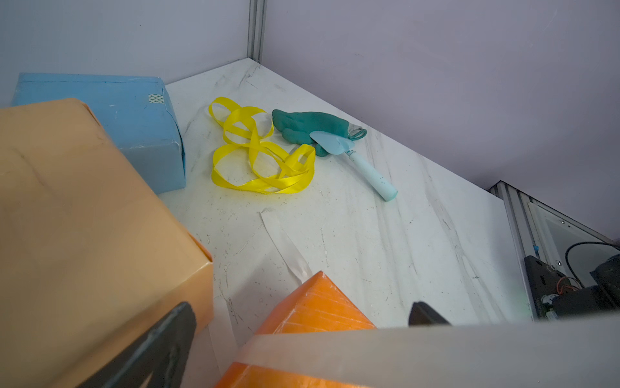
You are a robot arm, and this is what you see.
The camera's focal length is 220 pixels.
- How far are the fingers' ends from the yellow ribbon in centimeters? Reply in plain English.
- Around 24.4 centimeters to the yellow ribbon.
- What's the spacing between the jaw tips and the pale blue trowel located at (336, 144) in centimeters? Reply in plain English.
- 34.1 centimeters.
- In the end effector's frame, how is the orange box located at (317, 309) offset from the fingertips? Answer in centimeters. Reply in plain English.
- It's 0.9 centimeters to the right, 6.1 centimeters down and 4.7 centimeters forward.
